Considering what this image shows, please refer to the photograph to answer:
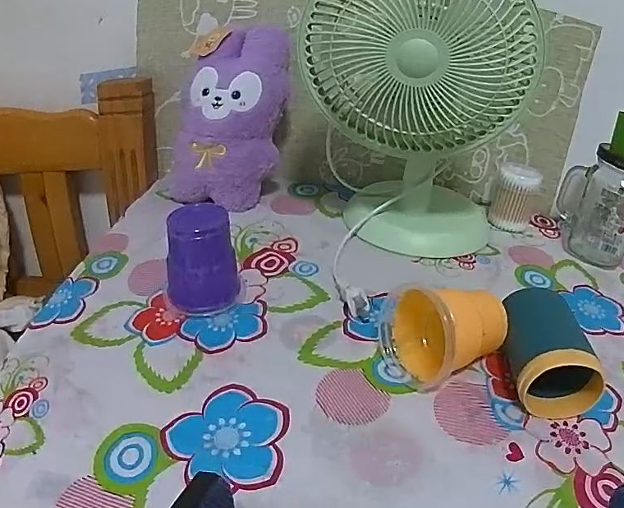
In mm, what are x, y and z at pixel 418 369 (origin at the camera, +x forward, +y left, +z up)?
(371, -80, -88)

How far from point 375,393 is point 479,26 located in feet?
1.010

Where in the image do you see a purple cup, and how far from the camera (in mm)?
(199, 258), 405 mm

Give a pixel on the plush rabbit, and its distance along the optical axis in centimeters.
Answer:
(229,127), 56.9 centimeters

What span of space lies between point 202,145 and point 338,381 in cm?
34.2

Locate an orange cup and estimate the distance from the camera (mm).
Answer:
[448,332], 323 mm

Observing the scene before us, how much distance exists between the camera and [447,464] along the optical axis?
29.7 cm

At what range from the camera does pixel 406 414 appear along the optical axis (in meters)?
0.335

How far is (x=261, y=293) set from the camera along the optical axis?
0.461 metres

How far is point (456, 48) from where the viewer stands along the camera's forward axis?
1.271ft

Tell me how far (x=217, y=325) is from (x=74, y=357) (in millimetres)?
126

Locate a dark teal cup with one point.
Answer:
(552, 352)

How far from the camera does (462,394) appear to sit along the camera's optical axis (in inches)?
13.85

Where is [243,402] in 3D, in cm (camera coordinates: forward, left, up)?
(34.4, 5.1, -10.2)

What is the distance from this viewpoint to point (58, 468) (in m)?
0.285

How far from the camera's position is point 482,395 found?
13.84 inches

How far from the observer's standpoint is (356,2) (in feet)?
1.289

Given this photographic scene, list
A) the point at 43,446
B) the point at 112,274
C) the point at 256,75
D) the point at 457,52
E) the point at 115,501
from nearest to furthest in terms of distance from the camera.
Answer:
the point at 115,501 → the point at 43,446 → the point at 457,52 → the point at 112,274 → the point at 256,75

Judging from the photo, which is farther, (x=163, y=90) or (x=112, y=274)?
(x=163, y=90)

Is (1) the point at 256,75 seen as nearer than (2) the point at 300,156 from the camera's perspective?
Yes

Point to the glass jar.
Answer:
[608, 201]

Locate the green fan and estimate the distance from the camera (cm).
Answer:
(424,94), 41.4 cm

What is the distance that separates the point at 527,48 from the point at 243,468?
0.397m
